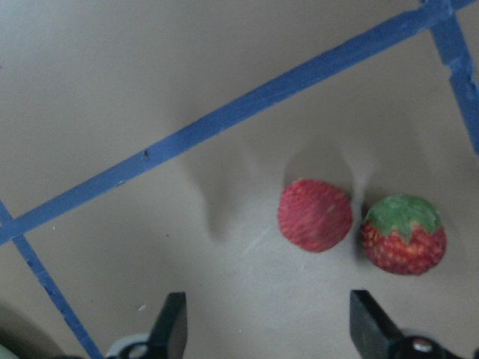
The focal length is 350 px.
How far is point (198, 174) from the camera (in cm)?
16.7
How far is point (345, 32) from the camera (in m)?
0.14
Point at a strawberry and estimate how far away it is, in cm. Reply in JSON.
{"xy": [403, 229], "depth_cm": 12.9}
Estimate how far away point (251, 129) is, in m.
0.16
